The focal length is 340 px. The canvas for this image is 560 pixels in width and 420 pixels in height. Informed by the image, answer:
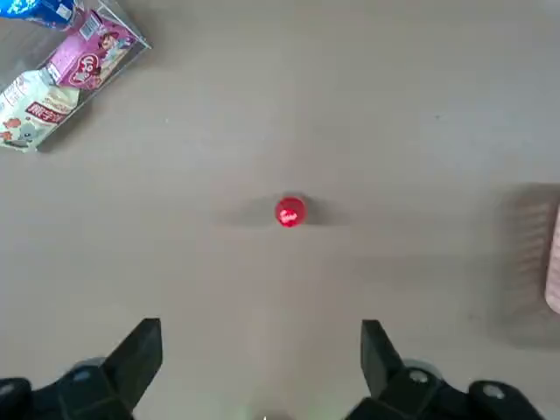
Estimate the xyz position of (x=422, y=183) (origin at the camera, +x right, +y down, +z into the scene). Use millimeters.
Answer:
(265, -60, 638)

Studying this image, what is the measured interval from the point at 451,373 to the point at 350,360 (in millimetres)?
206

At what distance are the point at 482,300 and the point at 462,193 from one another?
21.6 centimetres

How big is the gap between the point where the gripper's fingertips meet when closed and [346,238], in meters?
0.522

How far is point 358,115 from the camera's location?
630mm

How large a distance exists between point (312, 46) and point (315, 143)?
0.176 m

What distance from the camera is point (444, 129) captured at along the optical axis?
2.045 feet

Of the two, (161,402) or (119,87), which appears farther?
(161,402)

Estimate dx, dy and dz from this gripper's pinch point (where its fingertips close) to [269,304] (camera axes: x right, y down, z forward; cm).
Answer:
(-1.5, 13.2, 53.1)

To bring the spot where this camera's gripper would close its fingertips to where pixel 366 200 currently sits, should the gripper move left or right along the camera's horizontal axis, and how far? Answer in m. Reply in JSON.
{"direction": "right", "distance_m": 0.170}

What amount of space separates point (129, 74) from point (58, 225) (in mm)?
339

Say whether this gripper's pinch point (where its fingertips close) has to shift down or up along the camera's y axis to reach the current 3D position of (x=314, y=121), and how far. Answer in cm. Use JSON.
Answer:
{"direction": "up", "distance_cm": 22.6}

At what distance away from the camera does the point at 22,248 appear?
27.72 inches

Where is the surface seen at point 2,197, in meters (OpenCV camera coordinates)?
(-0.575, -0.036, 0.692)

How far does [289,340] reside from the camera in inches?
27.34

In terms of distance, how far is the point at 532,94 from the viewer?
60.6 centimetres

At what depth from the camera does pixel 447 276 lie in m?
0.658

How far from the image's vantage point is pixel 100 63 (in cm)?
58.9

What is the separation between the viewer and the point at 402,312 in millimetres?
673

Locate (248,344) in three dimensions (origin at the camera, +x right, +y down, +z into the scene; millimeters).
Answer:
(-67, 268, 701)

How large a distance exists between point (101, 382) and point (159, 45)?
677 millimetres

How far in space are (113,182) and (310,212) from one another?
396 millimetres

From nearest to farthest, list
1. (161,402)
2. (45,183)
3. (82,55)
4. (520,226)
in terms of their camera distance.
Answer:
1. (82,55)
2. (520,226)
3. (45,183)
4. (161,402)

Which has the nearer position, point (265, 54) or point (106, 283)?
point (265, 54)

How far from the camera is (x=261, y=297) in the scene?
2.251ft

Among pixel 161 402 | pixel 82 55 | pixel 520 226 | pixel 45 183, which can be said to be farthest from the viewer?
pixel 161 402

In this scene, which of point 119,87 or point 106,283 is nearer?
point 119,87
